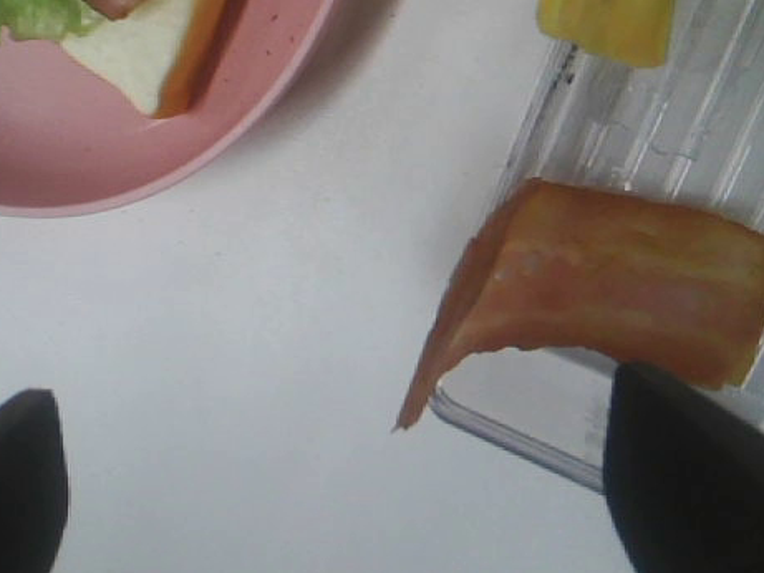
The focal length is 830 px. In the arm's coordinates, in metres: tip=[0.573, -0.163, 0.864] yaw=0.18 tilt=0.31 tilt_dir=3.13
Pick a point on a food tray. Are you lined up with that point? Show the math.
Food tray: at (734, 128)
Spot straight below the gripper: (441, 206)
Error right in the image ≈ 0.071 m
Error up in the image ≈ 0.027 m
Image right, in the arm's axes = (cos(yaw), sin(yaw)) = (cos(0.18), sin(0.18)) = (0.984, 0.179)
Image up, in the arm's axes = (-sin(yaw), cos(yaw)) = (-0.179, 0.984)
Move = error right × image right + error up × image up = 0.071 × (0.984, 0.179) + 0.027 × (-0.179, 0.984) = (0.065, 0.039) m
Target = tip + move = (0.573, -0.163) + (0.065, 0.039) = (0.638, -0.124) m
Length of the move = √(0.065² + 0.039²) = 0.076 m
Lined up (within 0.02 m)? 0.076 ≥ 0.02, so no
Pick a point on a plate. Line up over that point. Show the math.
Plate: at (9, 128)
Spot straight below the gripper: (441, 206)
Error right in the image ≈ -0.137 m
Error up in the image ≈ 0.014 m
Image right, in the arm's axes = (cos(yaw), sin(yaw)) = (cos(0.18), sin(0.18)) = (0.984, 0.179)
Image up, in the arm's axes = (-sin(yaw), cos(yaw)) = (-0.179, 0.984)
Move = error right × image right + error up × image up = -0.137 × (0.984, 0.179) + 0.014 × (-0.179, 0.984) = (-0.137, -0.011) m
Target = tip + move = (0.573, -0.163) + (-0.137, -0.011) = (0.436, -0.174) m
Length of the move = √((-0.137)² + (-0.011)²) = 0.137 m
Lined up before the move (within 0.02 m)? 0.137 ≥ 0.02, so no
